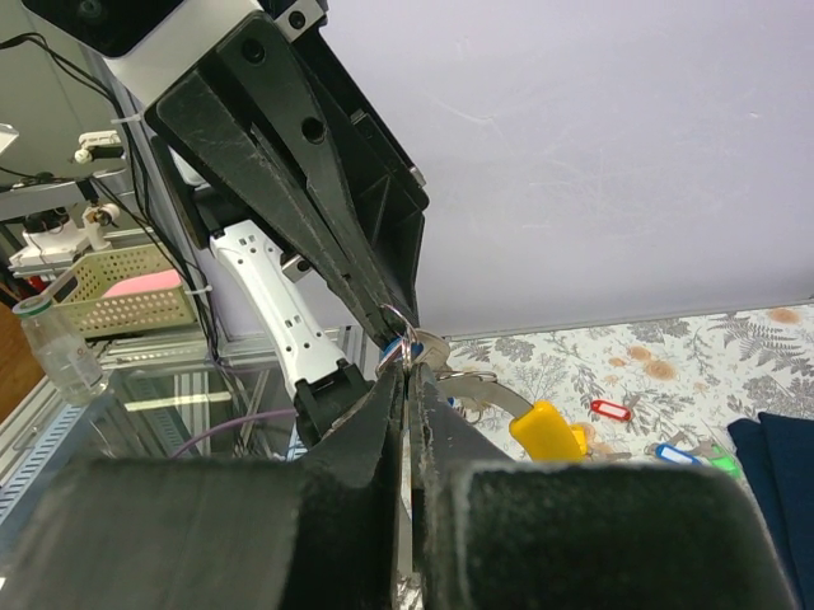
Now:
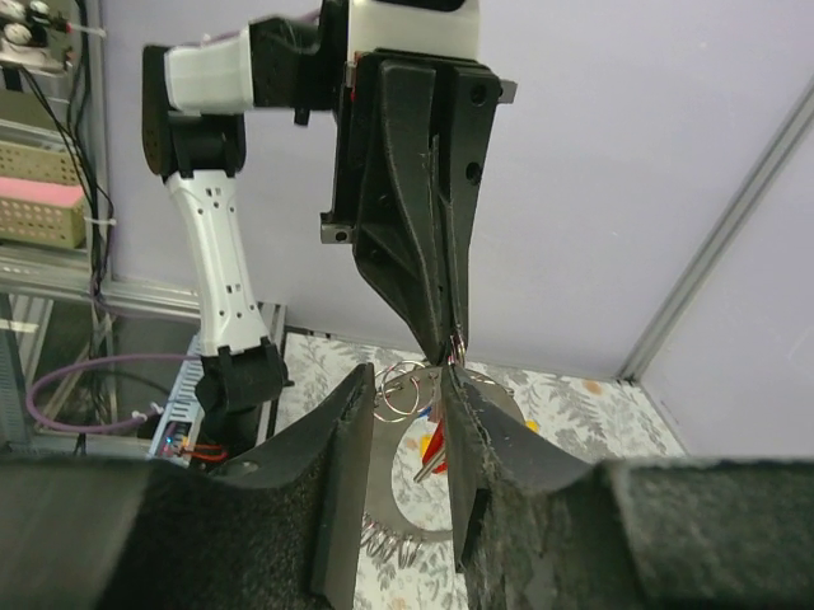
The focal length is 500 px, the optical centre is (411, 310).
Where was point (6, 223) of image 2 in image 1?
[137, 316]
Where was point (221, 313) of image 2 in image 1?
[288, 348]
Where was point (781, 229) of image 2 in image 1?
out of view
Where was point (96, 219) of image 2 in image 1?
[194, 290]
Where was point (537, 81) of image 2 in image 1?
out of view
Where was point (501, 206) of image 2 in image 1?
[590, 136]
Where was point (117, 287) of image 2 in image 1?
[235, 347]
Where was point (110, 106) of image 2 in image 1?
hidden
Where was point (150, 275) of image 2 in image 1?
[258, 327]
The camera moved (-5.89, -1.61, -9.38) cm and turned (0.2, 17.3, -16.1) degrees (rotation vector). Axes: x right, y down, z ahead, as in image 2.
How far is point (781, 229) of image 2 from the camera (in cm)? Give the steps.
Match in image 1: out of view, so can't triangulate
Depth by eye ≈ 79.3 cm
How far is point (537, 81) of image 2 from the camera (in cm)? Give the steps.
Match in image 1: out of view, so can't triangulate
Depth by eye ≈ 72.2 cm
